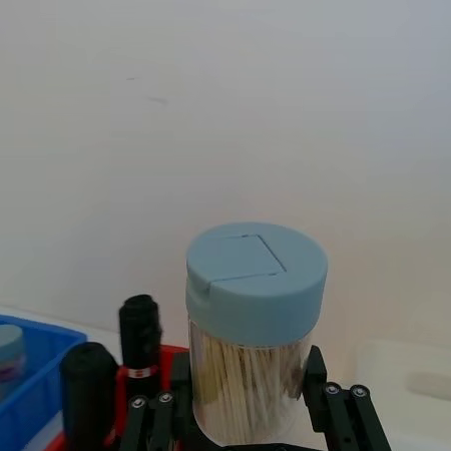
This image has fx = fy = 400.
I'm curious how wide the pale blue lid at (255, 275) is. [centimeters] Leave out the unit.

4.1

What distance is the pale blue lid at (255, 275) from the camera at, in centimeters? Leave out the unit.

11.7

